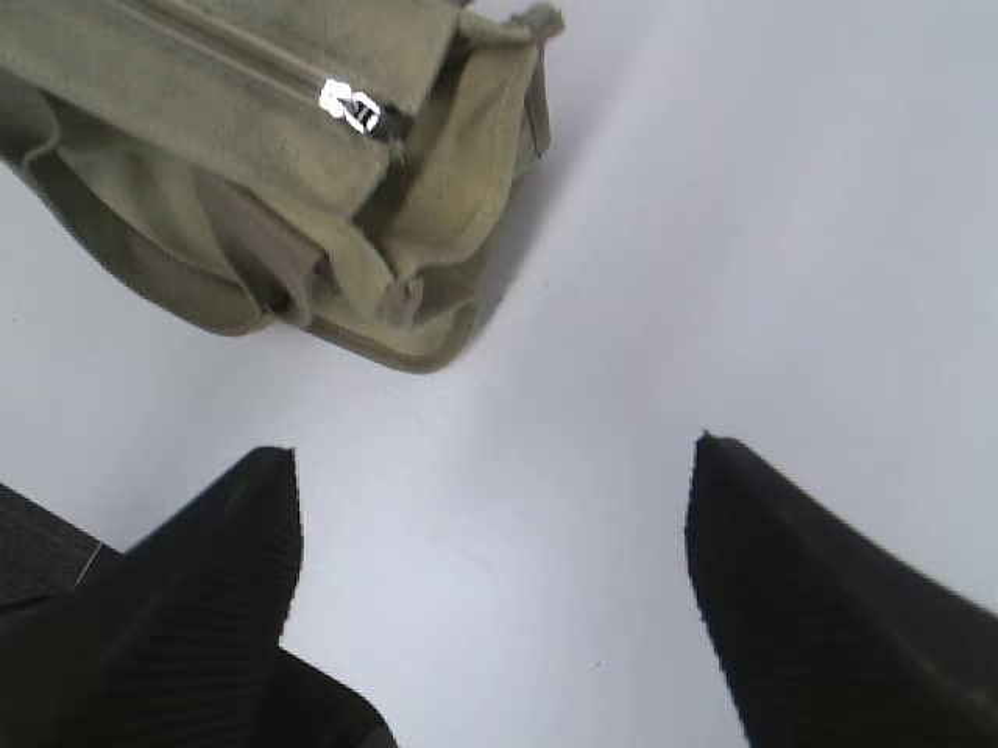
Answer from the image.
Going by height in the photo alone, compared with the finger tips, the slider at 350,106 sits higher.
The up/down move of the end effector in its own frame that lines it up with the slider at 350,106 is 4 cm up.
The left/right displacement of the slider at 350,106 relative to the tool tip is 4 cm to the left.
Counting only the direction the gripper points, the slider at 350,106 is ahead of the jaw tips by 14 cm.
